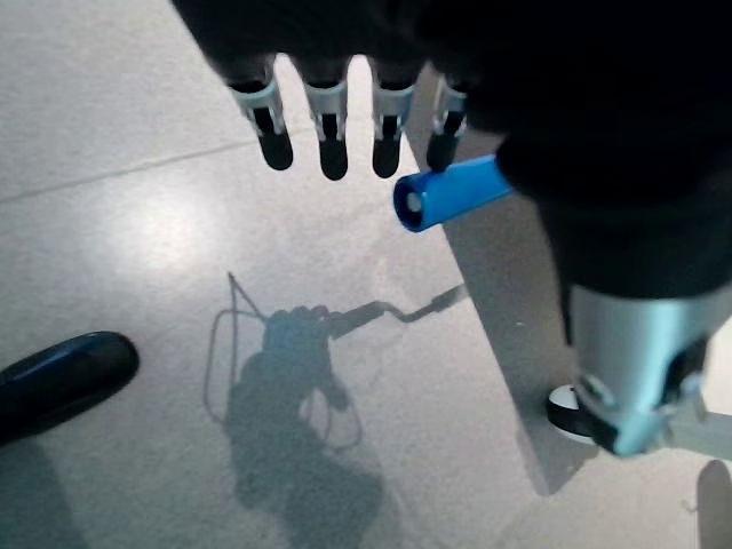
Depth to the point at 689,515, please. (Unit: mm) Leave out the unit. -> 775
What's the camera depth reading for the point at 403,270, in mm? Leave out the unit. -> 571
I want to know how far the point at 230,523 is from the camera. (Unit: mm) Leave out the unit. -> 405
